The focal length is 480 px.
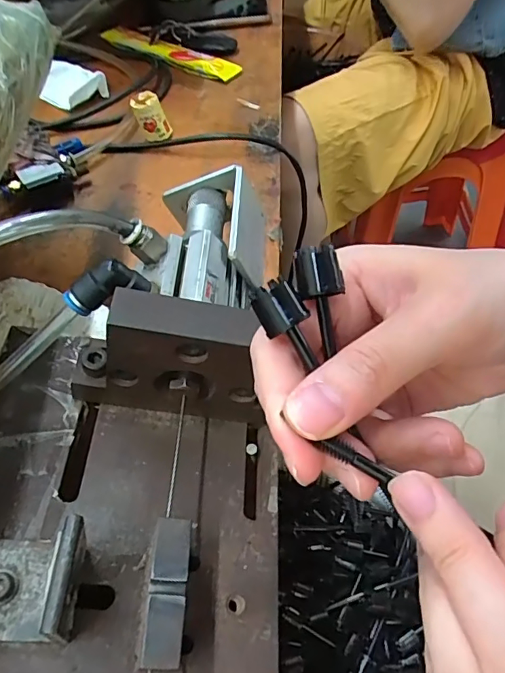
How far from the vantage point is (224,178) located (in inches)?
11.51

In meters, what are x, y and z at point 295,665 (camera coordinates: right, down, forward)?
(0.029, 0.221, 0.326)

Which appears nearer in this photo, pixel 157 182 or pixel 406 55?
pixel 157 182

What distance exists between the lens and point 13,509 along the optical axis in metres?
0.21

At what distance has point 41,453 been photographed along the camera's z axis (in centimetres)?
22.4

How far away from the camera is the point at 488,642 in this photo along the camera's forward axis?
103 millimetres

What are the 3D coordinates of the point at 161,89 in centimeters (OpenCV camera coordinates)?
(-9.6, -26.2, 51.3)

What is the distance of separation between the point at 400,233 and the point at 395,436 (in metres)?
1.37

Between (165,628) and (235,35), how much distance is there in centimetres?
63.4

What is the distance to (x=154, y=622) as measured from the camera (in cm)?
17.1

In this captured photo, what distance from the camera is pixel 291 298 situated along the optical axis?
5.84 inches

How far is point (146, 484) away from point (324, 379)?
12.7cm

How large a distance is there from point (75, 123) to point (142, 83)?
0.10 m

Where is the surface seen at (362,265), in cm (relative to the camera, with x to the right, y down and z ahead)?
(3.8, -2.4, 16.5)

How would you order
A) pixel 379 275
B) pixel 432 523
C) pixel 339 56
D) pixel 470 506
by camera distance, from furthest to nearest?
pixel 339 56 > pixel 470 506 > pixel 379 275 > pixel 432 523

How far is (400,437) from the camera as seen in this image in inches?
5.82

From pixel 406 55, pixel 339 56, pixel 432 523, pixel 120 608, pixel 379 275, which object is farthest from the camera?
pixel 339 56

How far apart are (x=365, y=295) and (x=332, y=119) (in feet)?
1.77

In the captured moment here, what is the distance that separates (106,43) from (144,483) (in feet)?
1.88

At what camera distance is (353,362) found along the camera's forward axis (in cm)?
13.9

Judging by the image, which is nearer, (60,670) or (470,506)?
(60,670)

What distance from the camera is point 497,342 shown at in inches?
5.89

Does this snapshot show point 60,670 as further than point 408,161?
No
